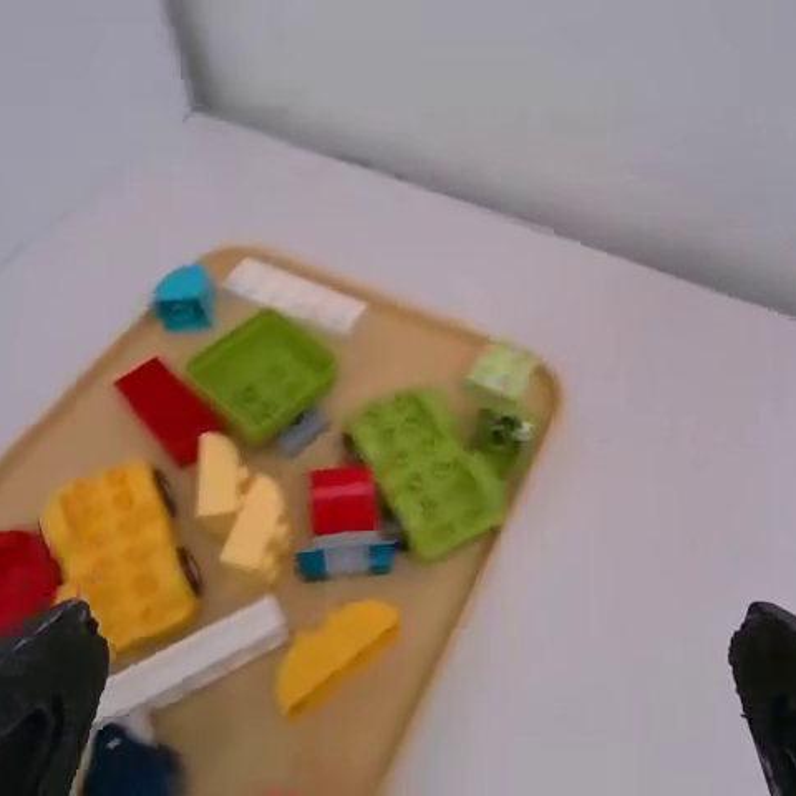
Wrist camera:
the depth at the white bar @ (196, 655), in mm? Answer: About 273 mm from the camera.
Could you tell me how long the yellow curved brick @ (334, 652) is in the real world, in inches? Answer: I'd guess 2.4 in.
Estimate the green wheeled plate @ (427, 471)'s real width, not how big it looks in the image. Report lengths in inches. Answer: My estimate is 2.0 in.
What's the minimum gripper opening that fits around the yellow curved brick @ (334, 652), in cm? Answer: Best guess: 2.4 cm.
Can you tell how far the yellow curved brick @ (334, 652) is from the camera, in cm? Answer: The camera is 28.3 cm from the yellow curved brick @ (334, 652).
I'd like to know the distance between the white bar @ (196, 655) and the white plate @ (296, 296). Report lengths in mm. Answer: 241 mm
